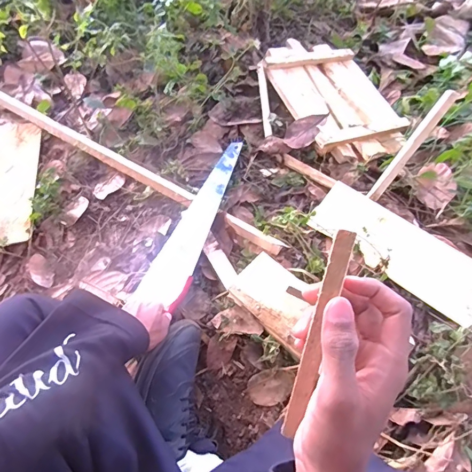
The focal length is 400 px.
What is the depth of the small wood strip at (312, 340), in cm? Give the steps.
Edges: (346, 230), (290, 437)
True size ≈ 14.6 cm
Size in pixels = √((346 - 290)² + (437 - 230)²) = 214 px
Depth = focal length · true size / size in pixels = 400 · 14.6 / 214 = 27.3 cm
